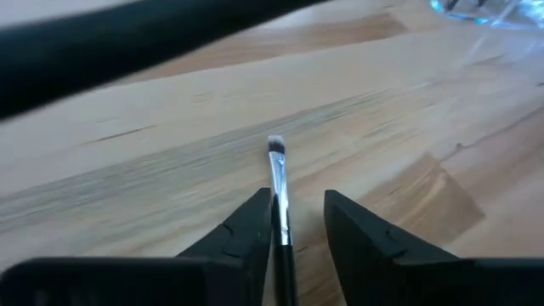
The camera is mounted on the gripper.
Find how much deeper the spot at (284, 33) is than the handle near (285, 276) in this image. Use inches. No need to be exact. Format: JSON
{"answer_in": 3}
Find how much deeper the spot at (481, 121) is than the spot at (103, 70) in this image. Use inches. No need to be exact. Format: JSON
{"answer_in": 1}
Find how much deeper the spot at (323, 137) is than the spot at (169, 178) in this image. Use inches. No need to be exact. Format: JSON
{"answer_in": 1}
